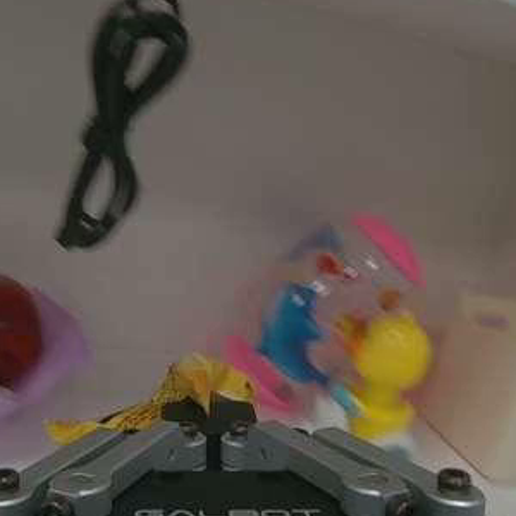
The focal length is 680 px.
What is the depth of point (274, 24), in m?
0.550
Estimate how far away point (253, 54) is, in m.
0.555
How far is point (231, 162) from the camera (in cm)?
58.3
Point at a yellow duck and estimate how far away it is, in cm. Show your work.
Position in the image: (391, 346)
Edges: (389, 313), (389, 434)
Apparent span = 434 - 313 = 121 px
Actual span ≈ 8.8 cm
Depth = focal length · actual span / apparent span = 680 · 8.8 / 121 = 49.5 cm
